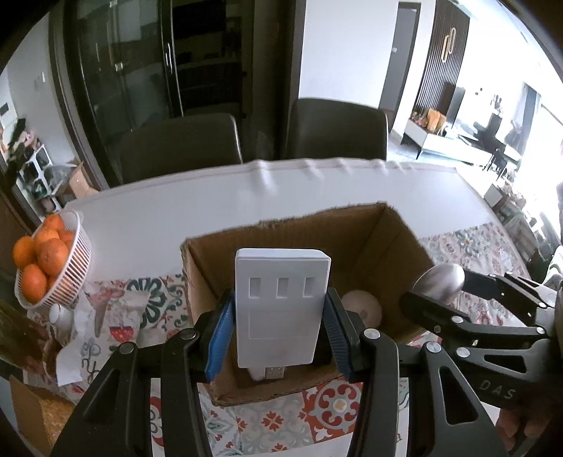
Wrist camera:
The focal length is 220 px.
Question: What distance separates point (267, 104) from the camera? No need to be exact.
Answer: 131 cm

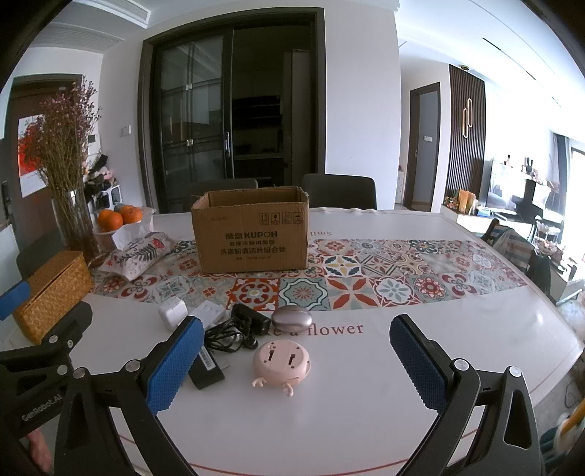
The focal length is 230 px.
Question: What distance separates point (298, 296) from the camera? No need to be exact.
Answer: 41 cm

